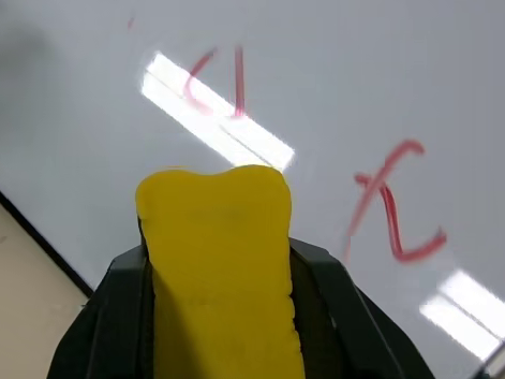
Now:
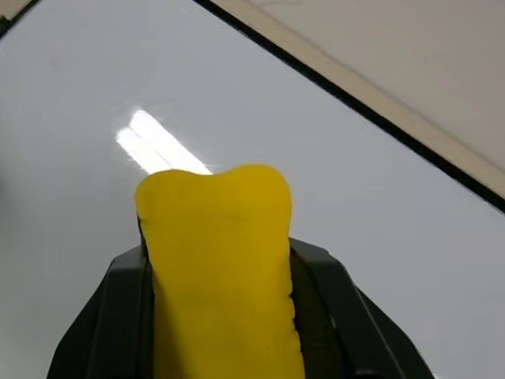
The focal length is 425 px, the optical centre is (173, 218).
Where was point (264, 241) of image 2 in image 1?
moved
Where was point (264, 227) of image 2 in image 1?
moved
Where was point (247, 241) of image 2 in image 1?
moved
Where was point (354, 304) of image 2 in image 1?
on the gripper
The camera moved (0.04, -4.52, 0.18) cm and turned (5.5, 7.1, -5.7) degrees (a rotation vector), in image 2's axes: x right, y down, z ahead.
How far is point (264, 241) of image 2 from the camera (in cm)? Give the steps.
Same point in image 1: it moved, so can't triangulate
Estimated depth ≈ 8.6 cm
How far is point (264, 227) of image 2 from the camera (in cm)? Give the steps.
Same point in image 1: it moved, so can't triangulate
Estimated depth ≈ 8.7 cm
